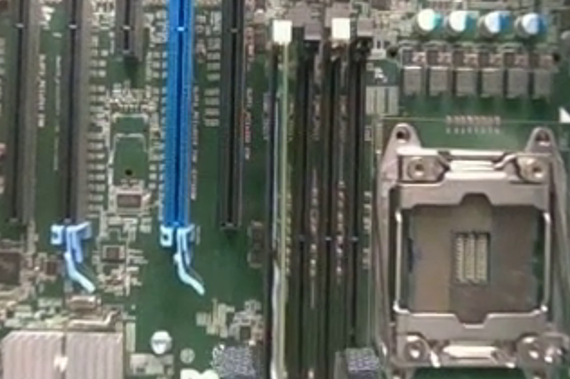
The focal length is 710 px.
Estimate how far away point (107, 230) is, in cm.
27.7
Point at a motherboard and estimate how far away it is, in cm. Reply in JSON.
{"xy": [285, 123], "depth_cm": 27.7}
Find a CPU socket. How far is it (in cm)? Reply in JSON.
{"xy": [466, 237], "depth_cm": 27.8}
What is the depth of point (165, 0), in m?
0.281
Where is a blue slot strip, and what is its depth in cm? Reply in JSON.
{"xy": [177, 231], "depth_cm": 26.7}
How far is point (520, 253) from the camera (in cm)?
27.8
